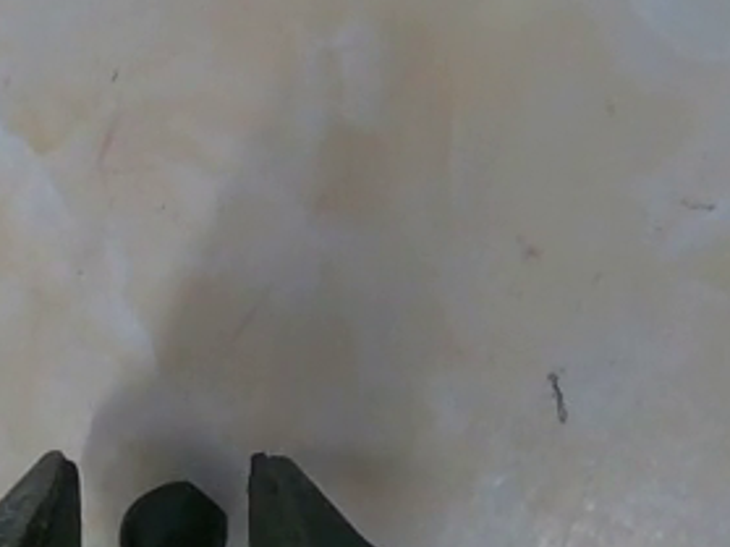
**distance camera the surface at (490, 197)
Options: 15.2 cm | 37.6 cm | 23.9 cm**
15.2 cm

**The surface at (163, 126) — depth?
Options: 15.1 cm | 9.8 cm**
15.1 cm

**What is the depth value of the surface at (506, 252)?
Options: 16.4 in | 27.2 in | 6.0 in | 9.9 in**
6.0 in

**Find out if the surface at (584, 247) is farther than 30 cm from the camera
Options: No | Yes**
No

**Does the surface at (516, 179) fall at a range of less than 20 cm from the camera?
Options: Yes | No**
Yes

